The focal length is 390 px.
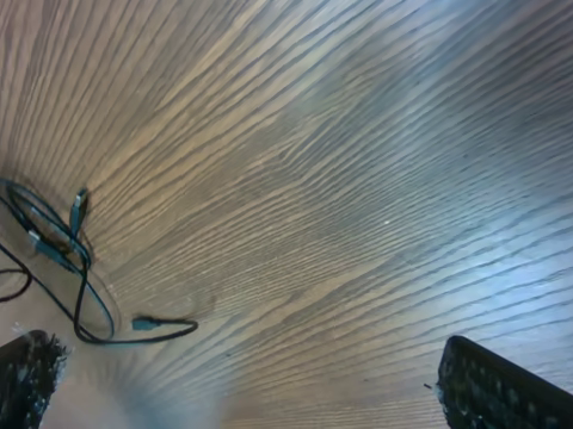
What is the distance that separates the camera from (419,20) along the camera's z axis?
0.18 meters

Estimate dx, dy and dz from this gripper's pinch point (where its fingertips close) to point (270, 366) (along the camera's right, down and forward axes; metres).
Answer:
(-0.007, 0.102, 0.253)

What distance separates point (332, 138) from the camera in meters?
0.22

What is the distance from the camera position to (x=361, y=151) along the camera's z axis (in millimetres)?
218

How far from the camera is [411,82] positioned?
19.2cm

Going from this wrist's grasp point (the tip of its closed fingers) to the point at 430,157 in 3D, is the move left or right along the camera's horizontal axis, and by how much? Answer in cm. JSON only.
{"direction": "right", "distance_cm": 8.2}

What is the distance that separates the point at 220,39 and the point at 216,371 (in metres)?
0.31

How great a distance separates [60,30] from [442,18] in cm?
23.9

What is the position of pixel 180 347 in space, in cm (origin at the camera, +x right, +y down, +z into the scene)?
(-10.9, 13.6, 38.9)

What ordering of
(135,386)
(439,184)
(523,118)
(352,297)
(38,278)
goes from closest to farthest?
(523,118) → (439,184) → (352,297) → (38,278) → (135,386)

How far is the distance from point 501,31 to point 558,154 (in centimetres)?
6.2

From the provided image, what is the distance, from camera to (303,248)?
266 millimetres

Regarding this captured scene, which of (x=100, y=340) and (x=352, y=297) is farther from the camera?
(x=100, y=340)

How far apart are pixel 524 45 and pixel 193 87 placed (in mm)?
170

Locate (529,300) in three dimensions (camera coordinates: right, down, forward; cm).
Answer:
(13.5, 4.8, 22.6)

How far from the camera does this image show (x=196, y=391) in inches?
16.62

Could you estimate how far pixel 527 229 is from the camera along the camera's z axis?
0.679 ft

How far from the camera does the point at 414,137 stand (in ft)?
0.67

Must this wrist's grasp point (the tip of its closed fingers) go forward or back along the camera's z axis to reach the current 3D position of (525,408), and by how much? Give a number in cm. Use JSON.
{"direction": "back", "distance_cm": 2.4}

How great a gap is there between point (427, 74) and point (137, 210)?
0.23 m

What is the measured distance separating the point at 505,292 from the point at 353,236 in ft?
0.29

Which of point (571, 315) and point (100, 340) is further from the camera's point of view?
point (100, 340)

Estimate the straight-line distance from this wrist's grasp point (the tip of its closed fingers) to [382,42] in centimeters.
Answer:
15.8

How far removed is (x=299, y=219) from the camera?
25.5 cm

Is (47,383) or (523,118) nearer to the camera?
(47,383)

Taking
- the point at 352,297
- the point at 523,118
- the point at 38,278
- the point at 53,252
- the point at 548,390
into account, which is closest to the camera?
the point at 548,390

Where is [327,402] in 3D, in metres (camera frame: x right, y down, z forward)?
(0.035, 0.164, 0.341)
